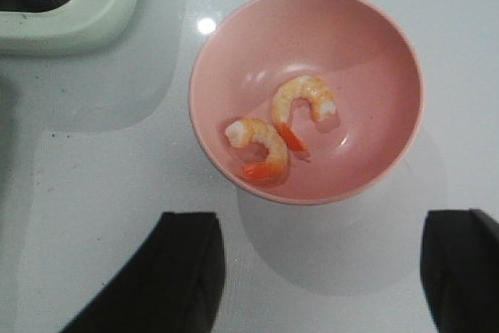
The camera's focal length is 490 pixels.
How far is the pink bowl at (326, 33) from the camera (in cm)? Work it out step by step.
Actual span ≈ 13.5 cm
Opposite edges: (227, 17), (385, 175)
Apparent span = sqrt((385 - 227)^2 + (175 - 17)^2) = 223 px
Depth = focal length * actual span / apparent span = 490 * 13.5 / 223 = 29.7 cm
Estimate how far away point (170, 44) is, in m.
0.366
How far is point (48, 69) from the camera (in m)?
0.360
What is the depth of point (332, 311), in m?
0.300
